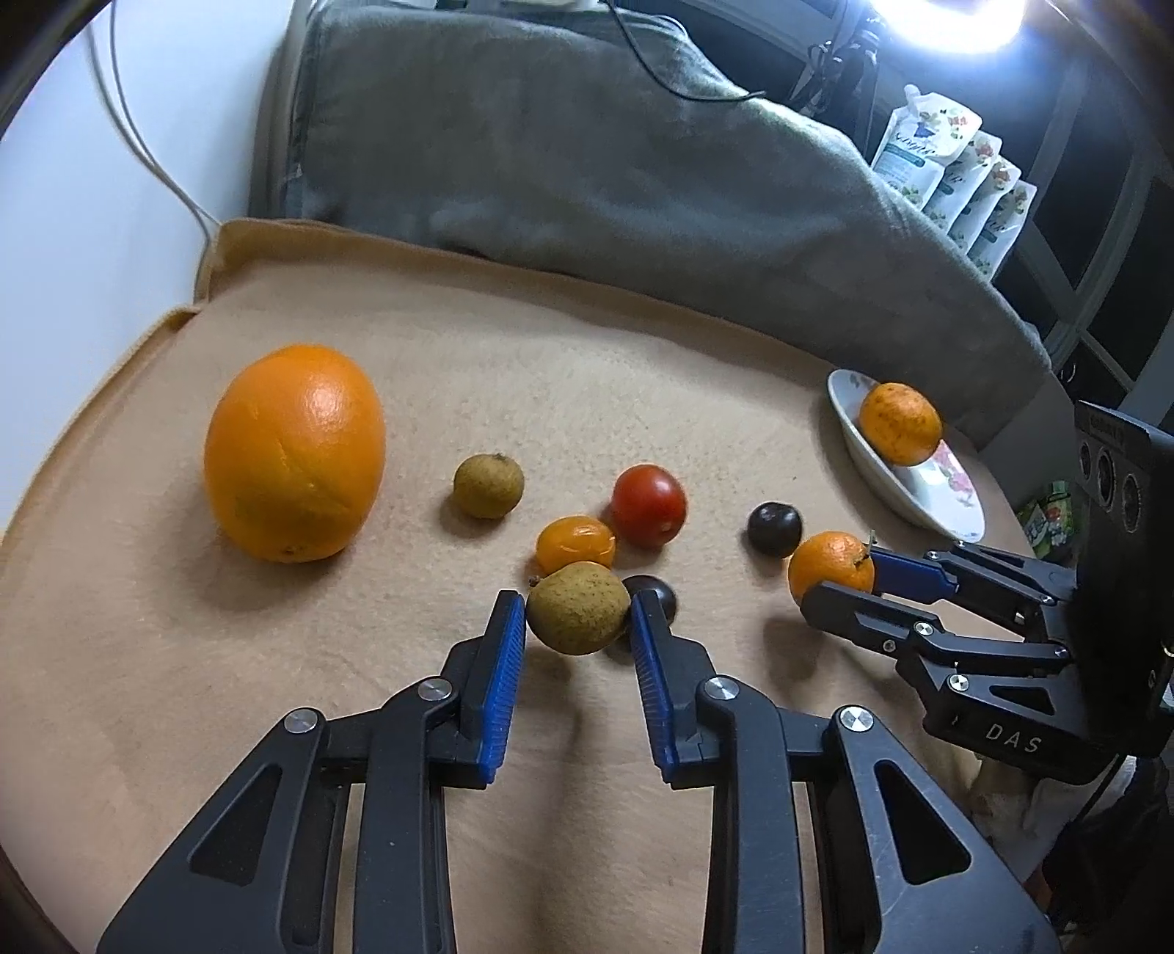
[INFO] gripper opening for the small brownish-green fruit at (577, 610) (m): 0.03
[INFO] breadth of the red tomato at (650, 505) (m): 0.03
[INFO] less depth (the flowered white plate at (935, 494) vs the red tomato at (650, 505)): red tomato
